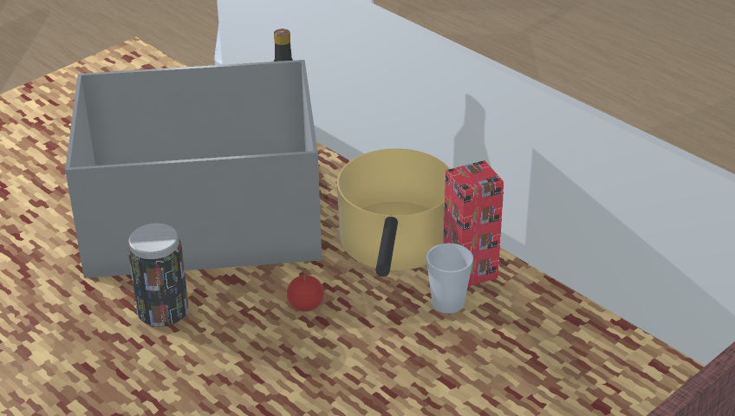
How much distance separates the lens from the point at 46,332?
212.5 centimetres

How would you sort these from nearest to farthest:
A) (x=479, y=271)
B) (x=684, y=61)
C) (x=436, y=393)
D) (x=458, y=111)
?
(x=436, y=393) < (x=479, y=271) < (x=458, y=111) < (x=684, y=61)

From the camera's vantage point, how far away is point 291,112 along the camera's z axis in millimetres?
2431

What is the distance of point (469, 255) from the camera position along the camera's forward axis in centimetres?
212.9

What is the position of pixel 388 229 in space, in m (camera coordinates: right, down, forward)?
(0.034, 0.034, 2.132)

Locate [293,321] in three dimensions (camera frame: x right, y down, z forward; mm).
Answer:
(-119, 182, 2142)

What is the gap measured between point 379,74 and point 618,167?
60.1 centimetres

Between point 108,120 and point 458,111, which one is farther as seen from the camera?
point 458,111

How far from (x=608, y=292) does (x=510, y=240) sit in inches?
9.57

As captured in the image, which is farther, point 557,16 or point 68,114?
point 557,16

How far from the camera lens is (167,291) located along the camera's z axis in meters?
2.089

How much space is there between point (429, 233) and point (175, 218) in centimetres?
41.9

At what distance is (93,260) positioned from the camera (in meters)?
2.215

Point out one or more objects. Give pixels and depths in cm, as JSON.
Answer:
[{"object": "box", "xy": [475, 216], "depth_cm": 212.4}, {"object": "cup", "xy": [449, 276], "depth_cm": 209.4}]

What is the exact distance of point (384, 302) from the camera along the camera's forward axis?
7.145 feet

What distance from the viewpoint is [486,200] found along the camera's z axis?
83.26 inches

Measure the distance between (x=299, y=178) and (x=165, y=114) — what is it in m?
0.372

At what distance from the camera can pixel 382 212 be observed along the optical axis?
2368mm
